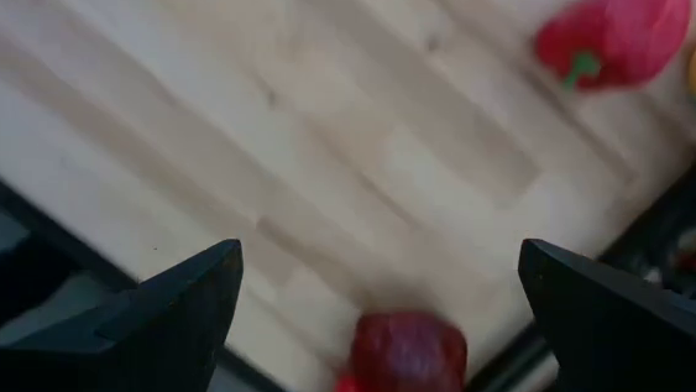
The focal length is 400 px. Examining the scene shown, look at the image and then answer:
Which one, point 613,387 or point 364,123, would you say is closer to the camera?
point 613,387

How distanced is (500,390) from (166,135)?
1.082 ft

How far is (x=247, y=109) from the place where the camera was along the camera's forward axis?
11.71 inches

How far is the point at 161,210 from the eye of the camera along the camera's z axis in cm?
31.7

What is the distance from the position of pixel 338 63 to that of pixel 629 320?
253 mm

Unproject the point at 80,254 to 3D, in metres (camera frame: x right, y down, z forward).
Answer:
(-0.215, 0.047, 0.326)

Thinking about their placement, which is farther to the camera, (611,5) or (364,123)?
(364,123)

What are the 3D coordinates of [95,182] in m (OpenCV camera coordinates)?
(-0.196, -0.011, 0.314)

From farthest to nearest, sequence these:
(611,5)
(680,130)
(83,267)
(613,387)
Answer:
(83,267) → (680,130) → (611,5) → (613,387)

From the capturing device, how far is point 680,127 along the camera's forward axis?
0.940 ft

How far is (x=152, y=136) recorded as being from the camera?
0.30 meters

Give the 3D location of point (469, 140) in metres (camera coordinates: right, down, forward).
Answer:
(0.090, -0.041, 0.296)

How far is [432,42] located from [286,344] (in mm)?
265

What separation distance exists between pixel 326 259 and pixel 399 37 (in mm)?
175

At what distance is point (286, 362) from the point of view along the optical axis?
1.129ft

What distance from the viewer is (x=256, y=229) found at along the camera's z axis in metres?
0.32

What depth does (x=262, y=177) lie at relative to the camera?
0.31m

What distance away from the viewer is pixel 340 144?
0.30 m

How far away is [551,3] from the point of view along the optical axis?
10.73 inches

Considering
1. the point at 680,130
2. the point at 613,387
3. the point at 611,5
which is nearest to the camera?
the point at 613,387

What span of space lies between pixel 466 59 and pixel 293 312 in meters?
0.24

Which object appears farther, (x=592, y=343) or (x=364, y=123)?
(x=364, y=123)

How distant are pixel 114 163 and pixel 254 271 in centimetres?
13.5
